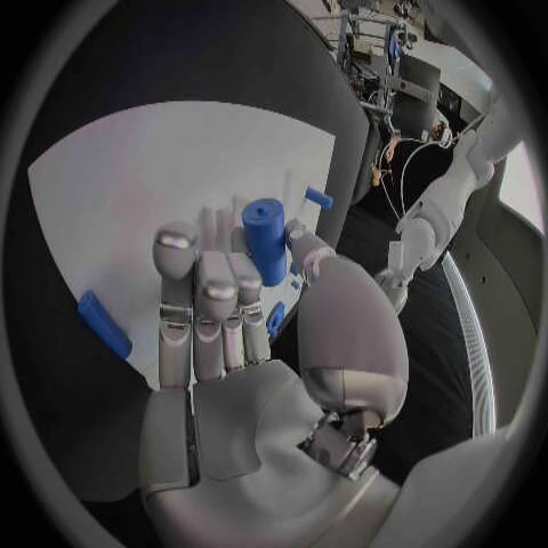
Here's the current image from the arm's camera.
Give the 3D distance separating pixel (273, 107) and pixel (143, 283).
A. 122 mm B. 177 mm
B. 177 mm
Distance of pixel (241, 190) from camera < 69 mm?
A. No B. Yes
A. No
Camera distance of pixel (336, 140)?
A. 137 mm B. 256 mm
B. 256 mm
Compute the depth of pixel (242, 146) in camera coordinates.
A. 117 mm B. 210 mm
A. 117 mm
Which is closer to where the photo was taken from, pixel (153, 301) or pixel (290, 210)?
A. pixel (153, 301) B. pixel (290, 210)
A. pixel (153, 301)
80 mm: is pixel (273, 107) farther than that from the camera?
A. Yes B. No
A. Yes
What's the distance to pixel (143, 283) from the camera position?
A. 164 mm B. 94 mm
B. 94 mm
